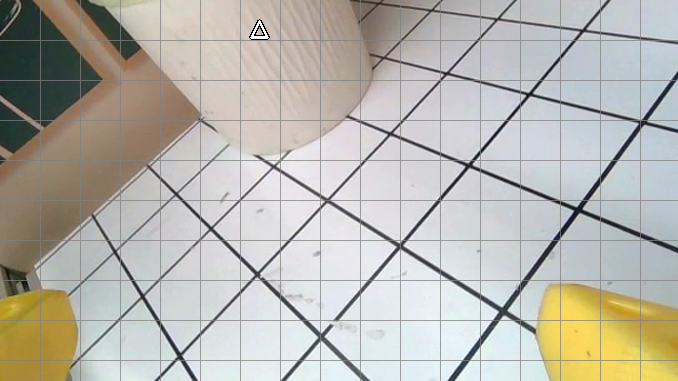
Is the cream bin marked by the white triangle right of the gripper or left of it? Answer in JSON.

{"value": "left"}

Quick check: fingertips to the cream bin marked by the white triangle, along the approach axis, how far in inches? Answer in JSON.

{"value_in": 15.6}

